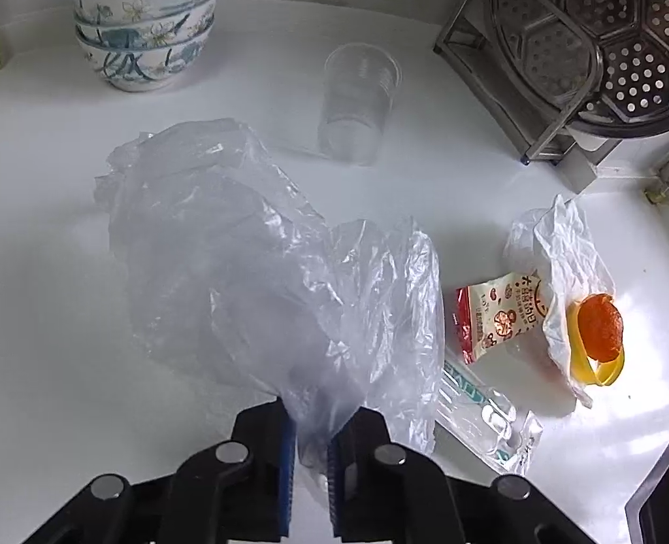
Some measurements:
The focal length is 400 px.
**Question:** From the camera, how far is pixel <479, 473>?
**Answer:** approximately 22.6 centimeters

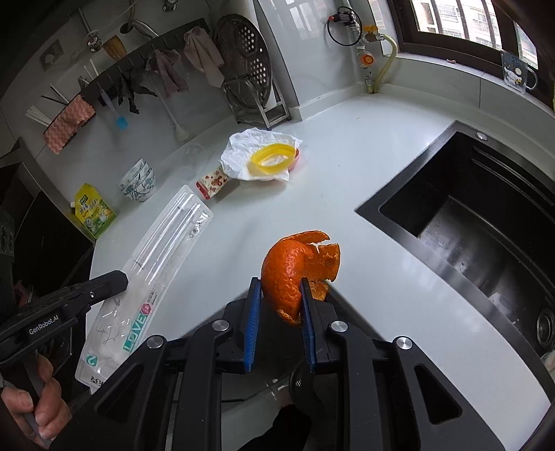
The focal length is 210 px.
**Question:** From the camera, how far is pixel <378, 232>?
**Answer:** approximately 24.3 centimeters

